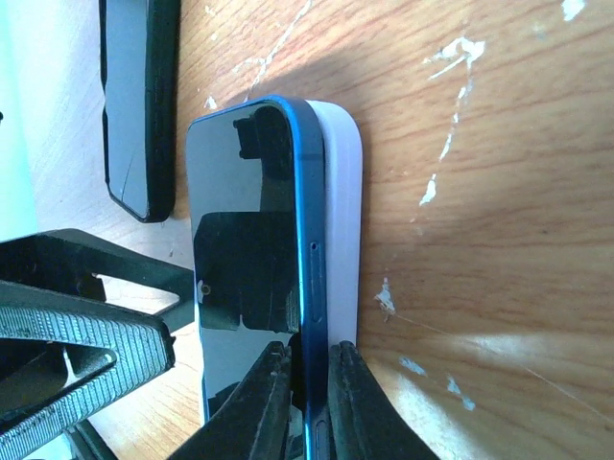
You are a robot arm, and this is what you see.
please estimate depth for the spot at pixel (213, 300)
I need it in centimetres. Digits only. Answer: 12.3
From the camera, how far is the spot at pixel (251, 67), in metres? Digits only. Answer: 0.128
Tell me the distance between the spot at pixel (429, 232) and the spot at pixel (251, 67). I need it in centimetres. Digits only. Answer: 8.4
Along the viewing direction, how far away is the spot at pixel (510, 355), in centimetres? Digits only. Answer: 7.5
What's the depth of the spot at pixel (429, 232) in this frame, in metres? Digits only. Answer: 0.085
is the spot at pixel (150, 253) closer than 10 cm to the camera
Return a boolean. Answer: false
